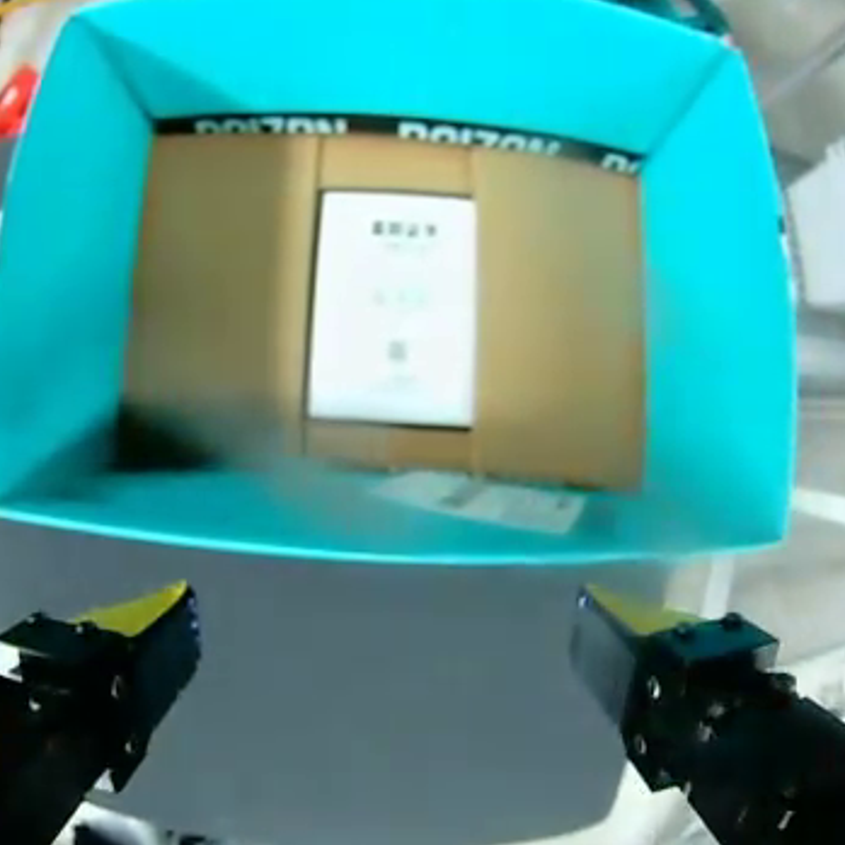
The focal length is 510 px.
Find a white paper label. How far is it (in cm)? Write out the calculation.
Location: (393, 303)
Endpoints: (389, 423), (401, 195)
Size in pixels = sqrt((401 - 389)**2 + (423 - 195)**2) = 228 px
Physical size ~ 16.3 cm
Depth = focal length * physical size / size in pixels = 510 * 16.3 / 228 = 36.5 cm
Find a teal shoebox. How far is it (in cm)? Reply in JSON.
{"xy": [52, 279], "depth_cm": 24.0}
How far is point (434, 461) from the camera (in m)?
0.352
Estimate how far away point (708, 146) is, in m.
0.242
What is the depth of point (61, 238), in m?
0.244
